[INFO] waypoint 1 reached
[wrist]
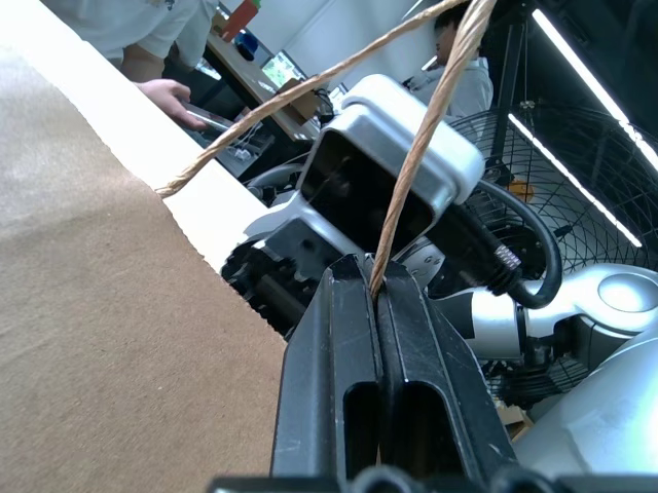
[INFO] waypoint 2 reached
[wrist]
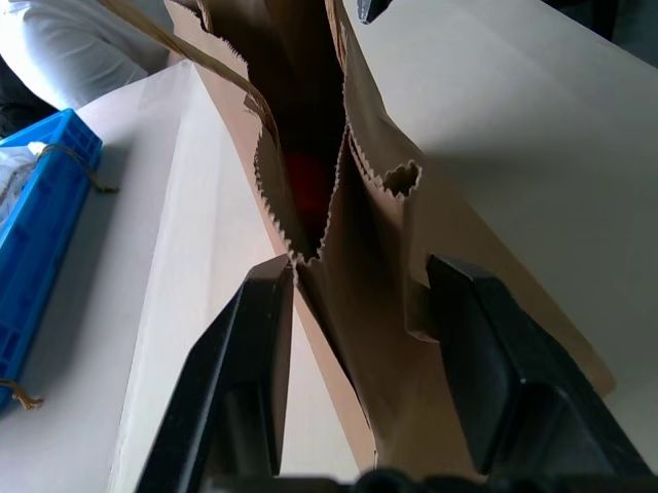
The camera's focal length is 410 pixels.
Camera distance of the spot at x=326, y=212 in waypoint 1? around 16.2 centimeters
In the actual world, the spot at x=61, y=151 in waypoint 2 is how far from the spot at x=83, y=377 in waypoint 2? around 25.8 centimeters
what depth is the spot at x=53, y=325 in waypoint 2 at around 30.3 centimeters
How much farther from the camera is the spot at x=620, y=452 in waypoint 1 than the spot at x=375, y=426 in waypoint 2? 13.2 centimeters
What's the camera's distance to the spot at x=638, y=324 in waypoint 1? around 27.5 centimeters
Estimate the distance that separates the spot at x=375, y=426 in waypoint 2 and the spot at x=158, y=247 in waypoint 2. around 27.1 centimeters
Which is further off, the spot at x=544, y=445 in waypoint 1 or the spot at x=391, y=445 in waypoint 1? the spot at x=544, y=445 in waypoint 1
